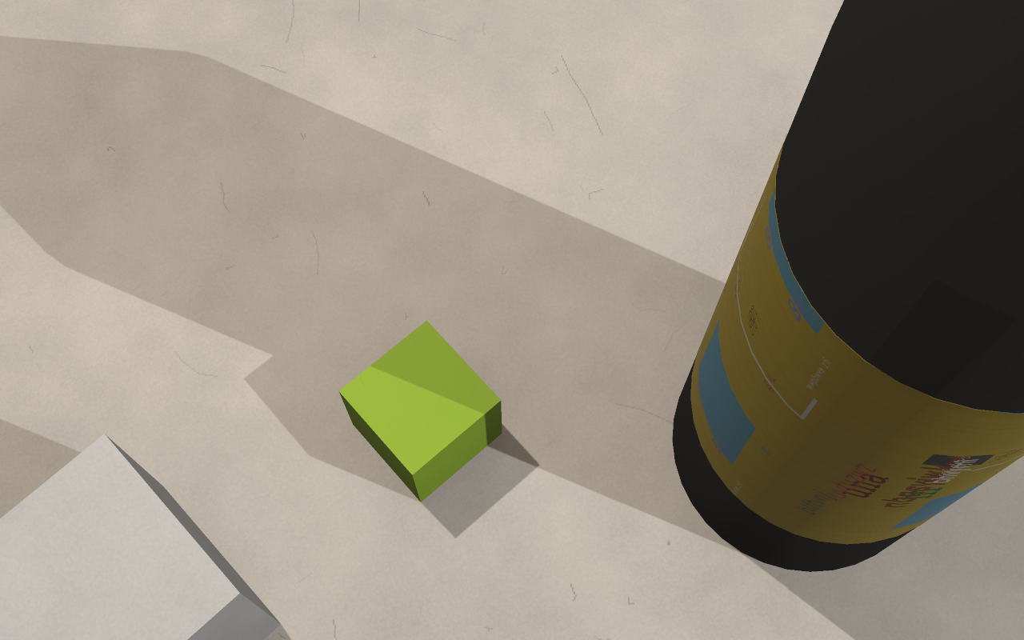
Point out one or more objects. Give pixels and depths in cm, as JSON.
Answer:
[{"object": "cube", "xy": [423, 410], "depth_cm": 32.4}]

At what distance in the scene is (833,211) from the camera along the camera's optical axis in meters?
0.185

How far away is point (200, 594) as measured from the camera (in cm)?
28.4

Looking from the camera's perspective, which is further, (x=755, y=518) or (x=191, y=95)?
(x=191, y=95)

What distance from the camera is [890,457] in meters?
0.233

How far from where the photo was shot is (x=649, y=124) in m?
0.394

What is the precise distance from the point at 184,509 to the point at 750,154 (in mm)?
209

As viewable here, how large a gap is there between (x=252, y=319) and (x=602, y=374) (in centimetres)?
10.9

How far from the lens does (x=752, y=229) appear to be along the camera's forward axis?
0.239 metres

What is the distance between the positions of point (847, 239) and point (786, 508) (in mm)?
120

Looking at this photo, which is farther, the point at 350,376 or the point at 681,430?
the point at 350,376

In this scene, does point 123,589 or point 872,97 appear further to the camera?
point 123,589

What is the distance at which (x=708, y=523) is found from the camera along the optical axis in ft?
1.126

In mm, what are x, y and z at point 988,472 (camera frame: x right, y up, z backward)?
(97, -31, -243)

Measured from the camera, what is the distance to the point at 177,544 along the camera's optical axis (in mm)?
288

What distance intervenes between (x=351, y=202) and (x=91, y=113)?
9.4 cm

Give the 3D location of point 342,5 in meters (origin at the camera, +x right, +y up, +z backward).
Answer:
(-0.059, 0.109, -0.412)

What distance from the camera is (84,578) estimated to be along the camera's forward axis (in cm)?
28.5
